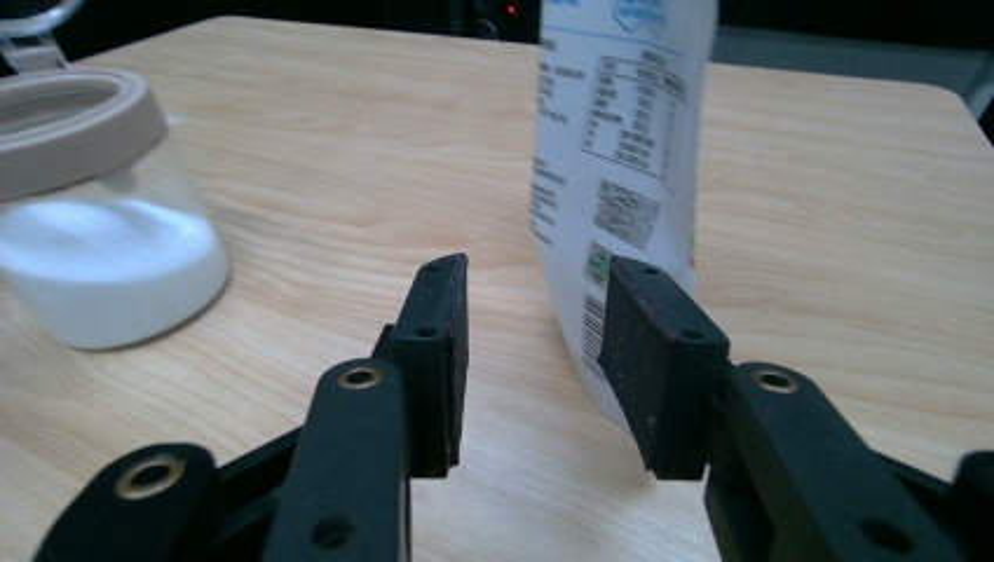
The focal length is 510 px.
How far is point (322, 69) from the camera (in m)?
0.488
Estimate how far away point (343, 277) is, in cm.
25.0
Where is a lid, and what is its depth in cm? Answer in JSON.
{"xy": [109, 104], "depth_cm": 18.1}
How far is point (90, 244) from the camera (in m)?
0.186
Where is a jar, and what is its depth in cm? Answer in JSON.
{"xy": [111, 251], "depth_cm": 19.2}
